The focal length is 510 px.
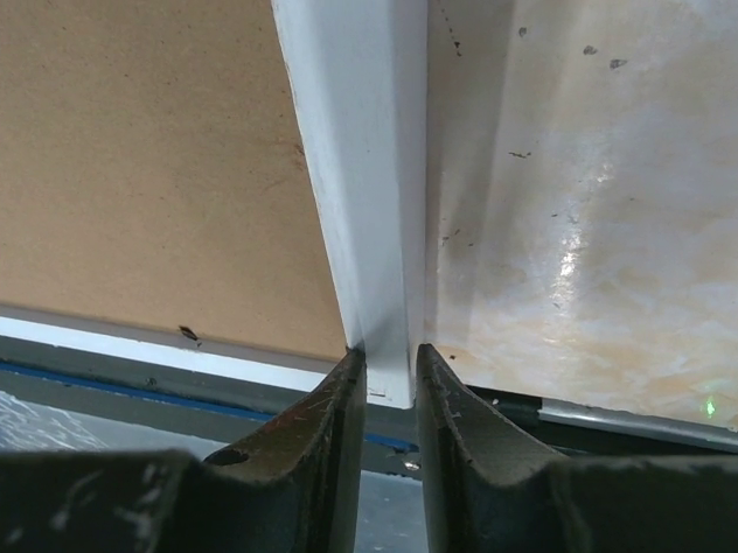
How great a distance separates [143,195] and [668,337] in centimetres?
16.1

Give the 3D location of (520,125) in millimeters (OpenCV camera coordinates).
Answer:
(31, -31, 102)

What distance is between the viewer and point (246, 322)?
0.197 metres

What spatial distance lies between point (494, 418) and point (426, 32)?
0.071 m

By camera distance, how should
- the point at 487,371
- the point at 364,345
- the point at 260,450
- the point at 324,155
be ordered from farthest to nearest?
the point at 487,371, the point at 364,345, the point at 324,155, the point at 260,450

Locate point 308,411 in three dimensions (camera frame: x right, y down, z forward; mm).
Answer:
(-11, 25, 94)

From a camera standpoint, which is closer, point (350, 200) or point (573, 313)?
point (350, 200)

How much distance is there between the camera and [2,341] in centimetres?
28.5

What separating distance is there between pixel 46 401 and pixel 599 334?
354 mm

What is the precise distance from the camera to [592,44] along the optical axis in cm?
8.6

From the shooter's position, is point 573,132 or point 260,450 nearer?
point 260,450

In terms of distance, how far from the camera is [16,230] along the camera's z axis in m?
0.183

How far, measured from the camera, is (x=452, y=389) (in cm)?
10.3

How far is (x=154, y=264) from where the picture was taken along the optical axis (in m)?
0.180

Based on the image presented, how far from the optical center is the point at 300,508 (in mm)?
62

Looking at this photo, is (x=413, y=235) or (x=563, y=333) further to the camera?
(x=563, y=333)

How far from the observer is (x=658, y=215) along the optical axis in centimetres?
11.1

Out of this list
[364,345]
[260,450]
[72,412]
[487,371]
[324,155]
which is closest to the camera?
[260,450]

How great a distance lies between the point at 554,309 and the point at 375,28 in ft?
0.332

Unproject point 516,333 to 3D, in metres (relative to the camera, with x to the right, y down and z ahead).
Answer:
(0.049, 0.019, 0.163)

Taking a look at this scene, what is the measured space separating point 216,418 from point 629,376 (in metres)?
0.220

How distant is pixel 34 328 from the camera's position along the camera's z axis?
22.2 cm
